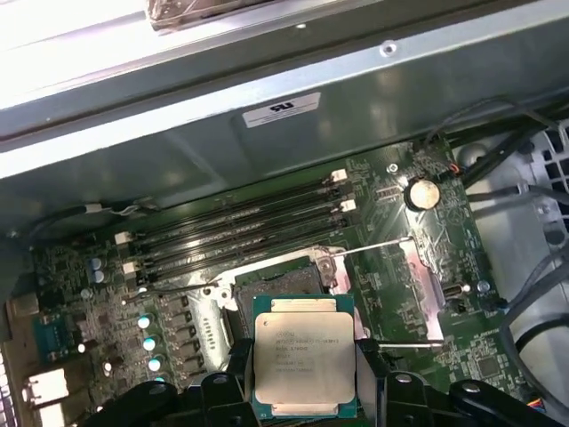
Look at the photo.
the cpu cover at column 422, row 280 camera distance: 9.4 inches.
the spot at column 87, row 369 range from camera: 9.2 inches.
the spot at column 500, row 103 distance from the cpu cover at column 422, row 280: 4.9 inches.
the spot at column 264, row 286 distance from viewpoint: 9.4 inches.
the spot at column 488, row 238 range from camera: 10.0 inches.
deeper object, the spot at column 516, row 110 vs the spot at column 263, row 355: The spot at column 516, row 110.
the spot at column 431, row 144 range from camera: 9.7 inches.
